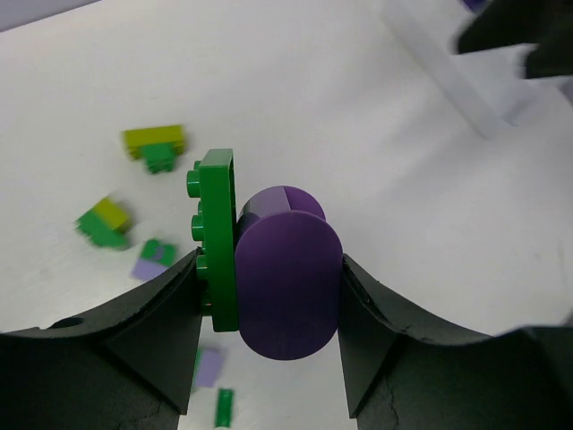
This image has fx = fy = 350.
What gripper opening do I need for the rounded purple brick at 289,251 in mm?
37mm
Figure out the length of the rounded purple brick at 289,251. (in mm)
67mm
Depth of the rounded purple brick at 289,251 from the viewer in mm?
121mm
